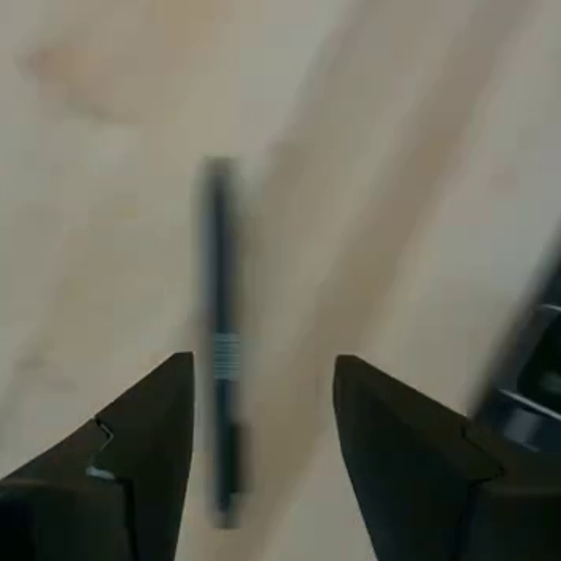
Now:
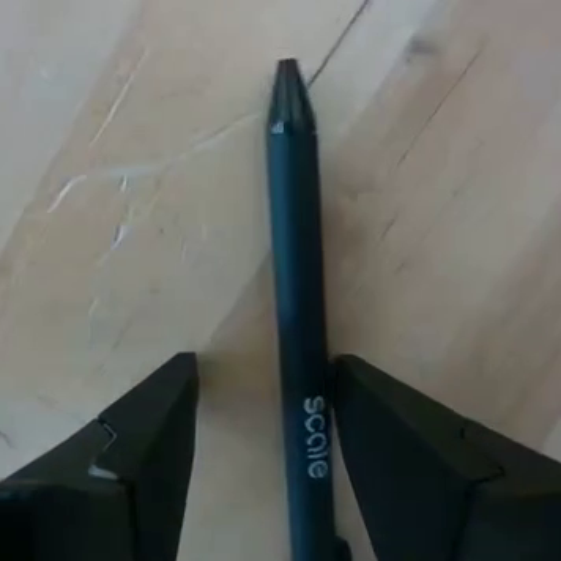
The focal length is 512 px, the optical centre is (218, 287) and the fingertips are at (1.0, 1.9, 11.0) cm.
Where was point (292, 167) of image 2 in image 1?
[216, 217]
